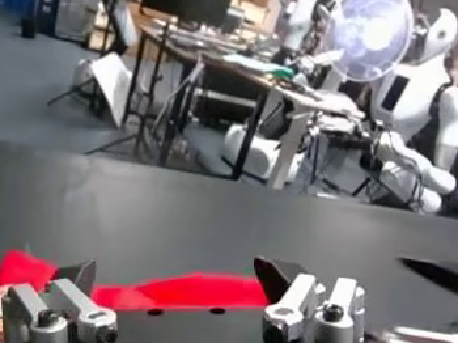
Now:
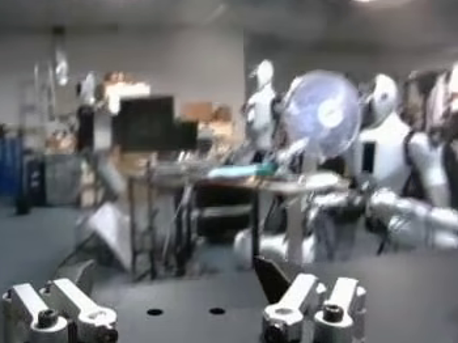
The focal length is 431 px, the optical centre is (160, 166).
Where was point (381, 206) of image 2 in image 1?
[386, 148]
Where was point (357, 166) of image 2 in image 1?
[379, 99]
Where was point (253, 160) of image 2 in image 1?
[275, 57]
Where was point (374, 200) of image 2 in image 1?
[382, 141]
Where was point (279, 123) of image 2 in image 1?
[316, 26]
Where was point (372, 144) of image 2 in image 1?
[404, 81]
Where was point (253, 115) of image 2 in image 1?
[292, 9]
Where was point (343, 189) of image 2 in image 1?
[355, 117]
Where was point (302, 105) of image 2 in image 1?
[351, 15]
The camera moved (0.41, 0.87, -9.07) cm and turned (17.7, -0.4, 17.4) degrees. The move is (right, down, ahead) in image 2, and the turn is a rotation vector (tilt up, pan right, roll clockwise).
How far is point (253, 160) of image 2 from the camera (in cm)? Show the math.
Match in image 1: (275, 57)
Lens distortion: small
With the camera's turn undone = (275, 57) rotated by (-17.7, 0.4, -17.4) degrees = (257, 162)
Disparity in x = 257 − 253 = 4 px, too small to triangulate
Estimated depth ≈ 319.1 cm
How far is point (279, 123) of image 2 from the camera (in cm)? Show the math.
Match in image 1: (316, 26)
Lens distortion: small
With the camera's turn undone = (316, 26) rotated by (-17.7, 0.4, -17.4) degrees = (283, 124)
Disparity in x = 283 − 279 = 4 px, too small to triangulate
Estimated depth ≈ 299.5 cm
